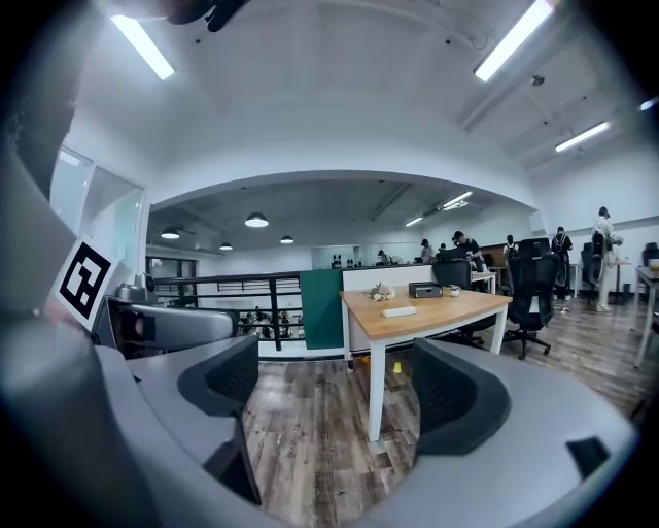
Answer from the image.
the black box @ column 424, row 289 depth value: 1002 millimeters
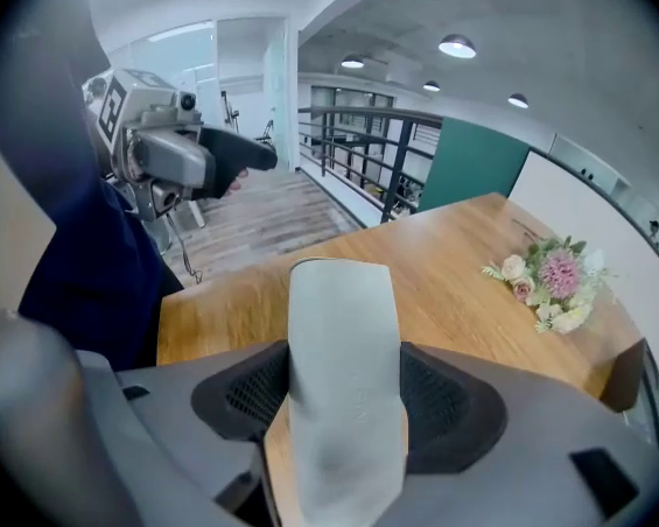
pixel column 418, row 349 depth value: 80 millimeters
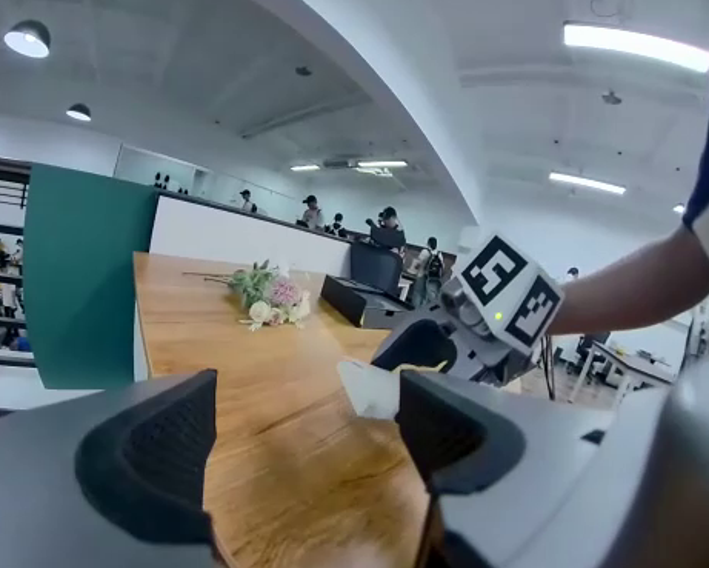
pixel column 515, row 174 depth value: 4180 millimeters
